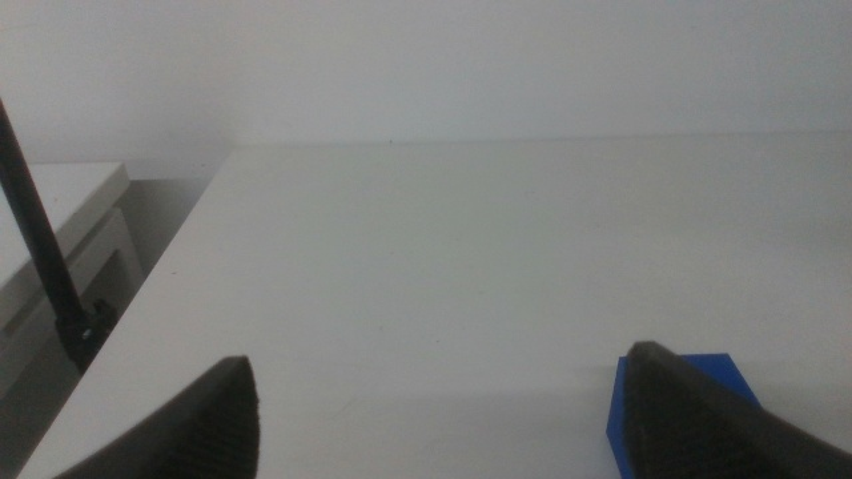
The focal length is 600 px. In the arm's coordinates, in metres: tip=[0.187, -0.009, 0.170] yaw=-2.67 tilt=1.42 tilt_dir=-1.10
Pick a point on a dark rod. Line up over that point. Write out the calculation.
Dark rod: pixel (19, 186)
Going straight down, the gripper lands: below the picture
Offset right in the picture: about -0.270 m
Offset up in the picture: about 0.276 m
Picture right, in the arm's axes = (cos(yaw), sin(yaw)) = (cos(-2.67), sin(-2.67)) = (-0.891, -0.454)
Picture up, in the arm's axes = (-sin(yaw), cos(yaw)) = (0.454, -0.891)
Move = offset right * picture right + offset up * picture up = -0.270 * (-0.891, -0.454) + 0.276 * (0.454, -0.891) = (0.366, -0.123) m
Goal = tip + move = (0.187, -0.009) + (0.366, -0.123) = (0.553, -0.132) m
Length of the move = sqrt(0.366^2 + (-0.123)^2) = 0.386 m
Already lined up (within 0.02 m)? 0.386 >= 0.02, so no
